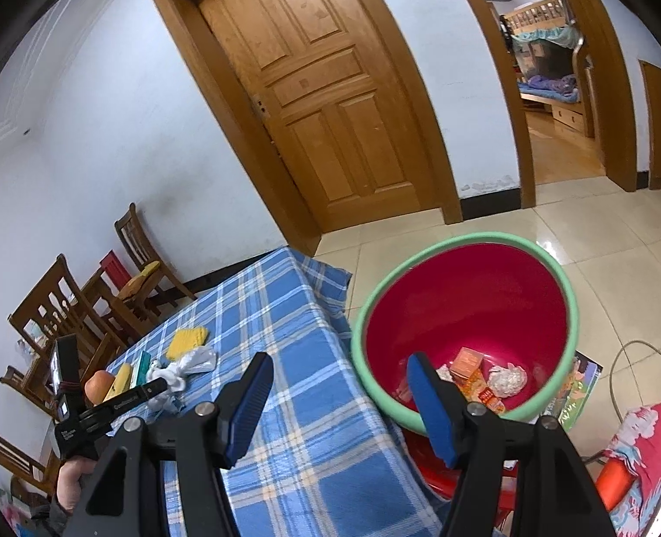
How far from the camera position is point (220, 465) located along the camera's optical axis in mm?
60

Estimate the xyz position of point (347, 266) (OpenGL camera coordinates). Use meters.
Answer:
(0.090, 0.012, -1.381)

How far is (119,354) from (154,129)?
1279 millimetres

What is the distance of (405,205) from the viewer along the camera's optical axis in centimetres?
151.4

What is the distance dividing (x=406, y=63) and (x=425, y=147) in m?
0.501

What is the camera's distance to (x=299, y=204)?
1.606 m

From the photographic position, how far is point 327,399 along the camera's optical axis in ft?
0.681

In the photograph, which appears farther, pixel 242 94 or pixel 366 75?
pixel 242 94

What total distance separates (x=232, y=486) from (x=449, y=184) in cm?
133.5

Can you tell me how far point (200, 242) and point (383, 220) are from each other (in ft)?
4.036

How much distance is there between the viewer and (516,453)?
53 millimetres

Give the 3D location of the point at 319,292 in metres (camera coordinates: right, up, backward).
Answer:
(-0.020, -0.045, -0.498)

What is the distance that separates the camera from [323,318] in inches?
11.87

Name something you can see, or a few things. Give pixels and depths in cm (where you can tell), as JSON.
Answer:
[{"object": "bin", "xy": [464, 246], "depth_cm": 31.4}, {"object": "open doorway", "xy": [552, 94]}, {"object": "wooden bunk bed", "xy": [544, 42]}]

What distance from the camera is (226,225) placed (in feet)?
5.200

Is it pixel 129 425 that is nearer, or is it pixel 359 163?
pixel 129 425

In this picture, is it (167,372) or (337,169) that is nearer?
(167,372)

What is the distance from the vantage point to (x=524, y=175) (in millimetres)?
1018
